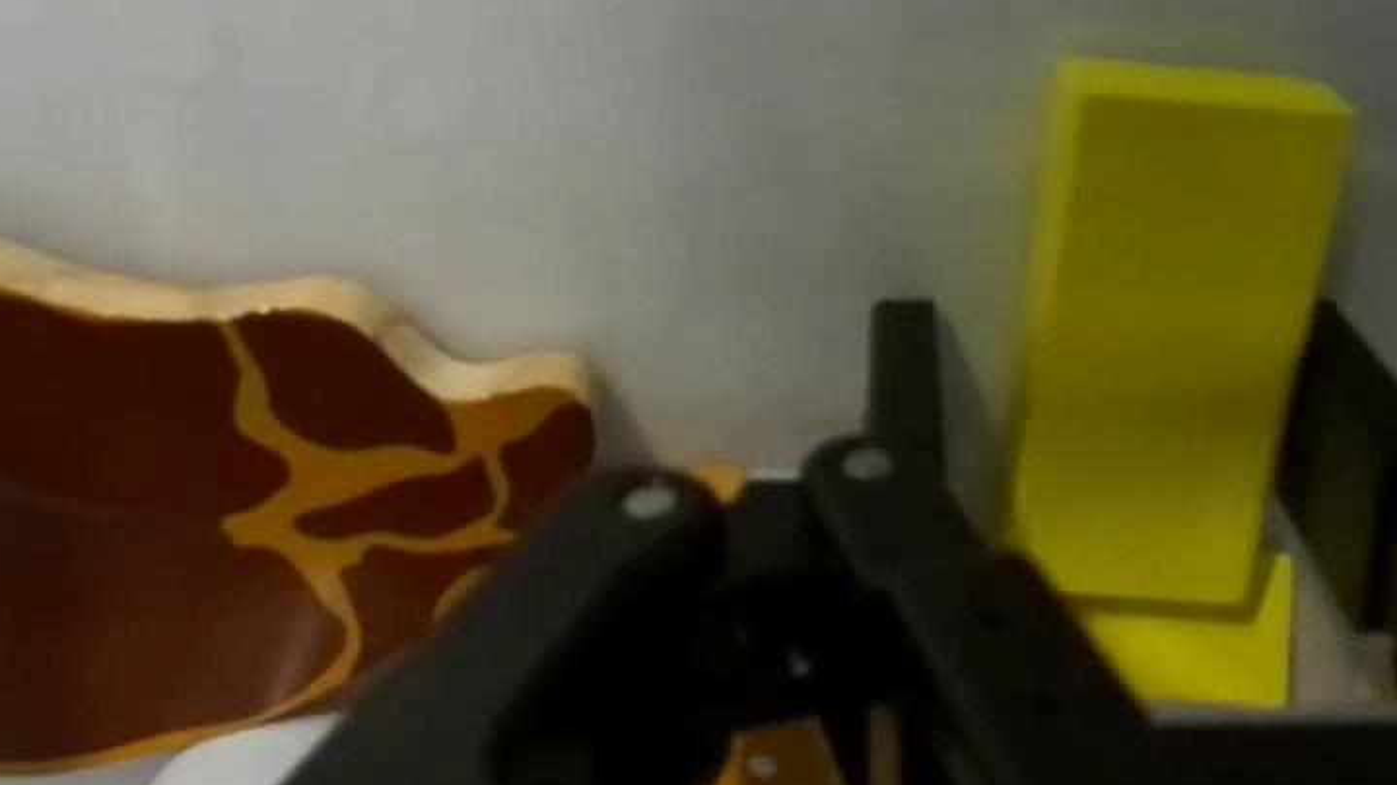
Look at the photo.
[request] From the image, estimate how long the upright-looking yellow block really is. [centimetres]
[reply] 6.3
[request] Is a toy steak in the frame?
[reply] yes
